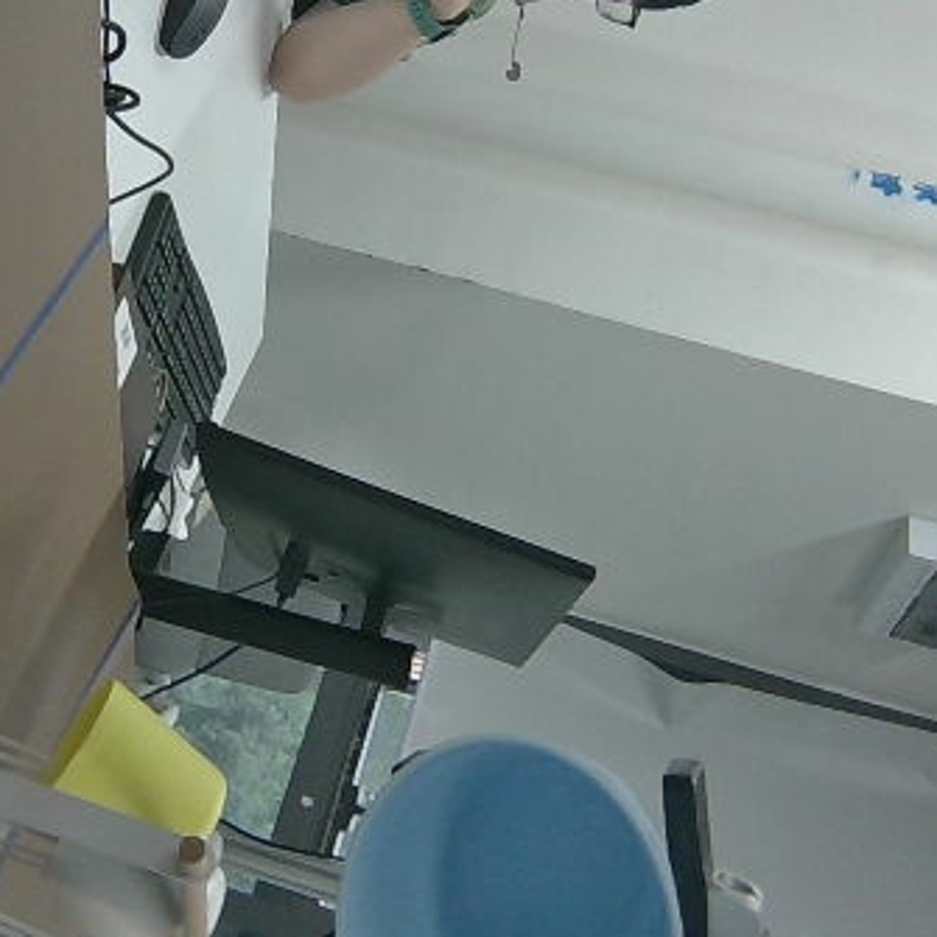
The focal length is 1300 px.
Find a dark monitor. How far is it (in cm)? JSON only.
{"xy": [426, 569], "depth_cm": 107.7}
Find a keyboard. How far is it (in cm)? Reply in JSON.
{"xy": [177, 331], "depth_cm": 129.8}
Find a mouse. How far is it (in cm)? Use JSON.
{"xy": [197, 1], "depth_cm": 107.2}
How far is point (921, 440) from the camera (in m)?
2.326
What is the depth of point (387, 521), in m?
0.998
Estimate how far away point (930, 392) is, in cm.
227.1
